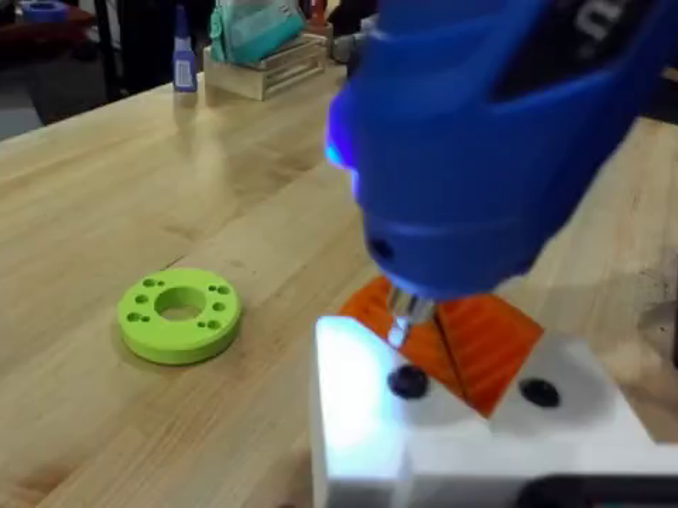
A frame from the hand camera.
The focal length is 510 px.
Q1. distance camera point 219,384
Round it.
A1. 35 cm.

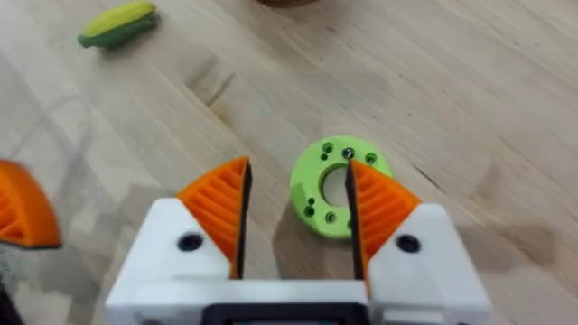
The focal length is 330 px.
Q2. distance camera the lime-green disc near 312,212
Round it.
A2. 29 cm.

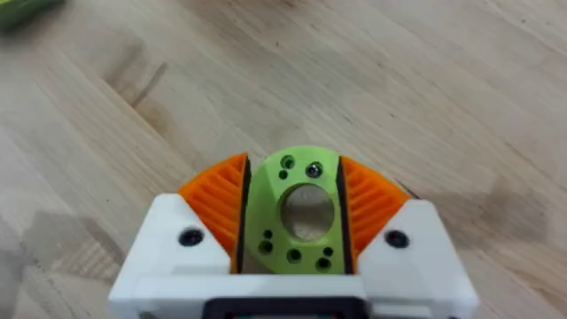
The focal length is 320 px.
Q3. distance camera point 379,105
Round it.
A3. 24 cm.

